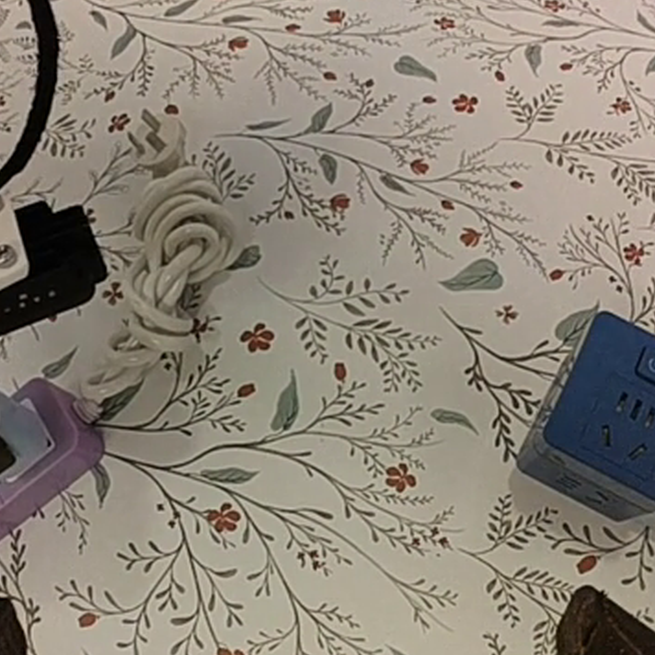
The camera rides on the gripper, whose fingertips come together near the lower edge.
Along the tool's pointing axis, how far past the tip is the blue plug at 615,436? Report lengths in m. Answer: 0.101 m
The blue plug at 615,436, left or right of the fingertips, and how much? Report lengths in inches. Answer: right 4.6 in
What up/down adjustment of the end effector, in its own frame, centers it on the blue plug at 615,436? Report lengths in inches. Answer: down 1.4 in
